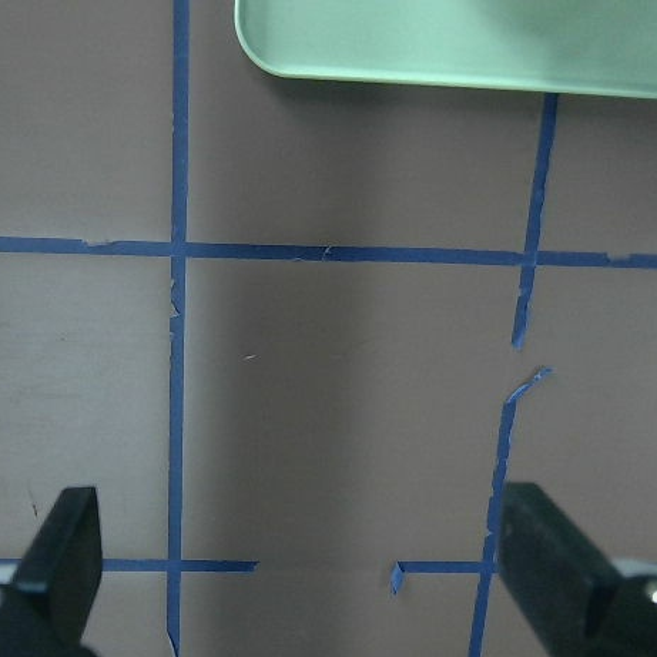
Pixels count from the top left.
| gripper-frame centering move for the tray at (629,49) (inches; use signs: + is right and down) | [8.8, -6.5] |
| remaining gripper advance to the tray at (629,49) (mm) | 311 |
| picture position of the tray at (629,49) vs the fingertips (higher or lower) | higher |
